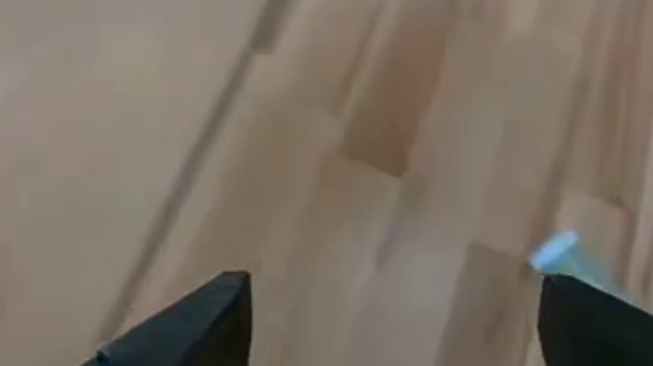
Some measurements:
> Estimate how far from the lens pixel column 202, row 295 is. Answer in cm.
10 cm
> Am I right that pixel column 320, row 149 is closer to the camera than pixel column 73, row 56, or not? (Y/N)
N
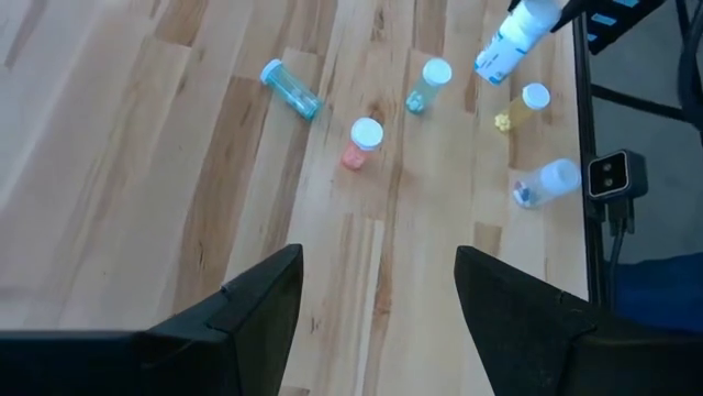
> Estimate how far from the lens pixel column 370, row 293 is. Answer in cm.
33 cm
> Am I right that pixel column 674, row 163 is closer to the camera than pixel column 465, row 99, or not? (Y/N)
N
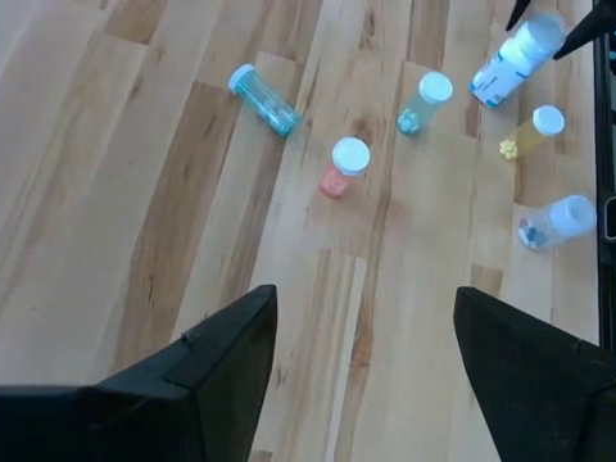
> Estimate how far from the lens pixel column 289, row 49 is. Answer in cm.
39 cm
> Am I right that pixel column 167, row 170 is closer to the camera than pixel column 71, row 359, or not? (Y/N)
N
